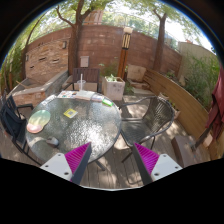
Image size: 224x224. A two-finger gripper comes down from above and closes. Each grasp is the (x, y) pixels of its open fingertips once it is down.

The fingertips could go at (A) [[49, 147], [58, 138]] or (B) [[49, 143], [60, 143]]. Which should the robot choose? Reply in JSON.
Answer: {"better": "A", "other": "finger_hits_object"}

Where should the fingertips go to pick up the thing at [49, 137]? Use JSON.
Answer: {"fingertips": [[49, 148], [55, 136]]}

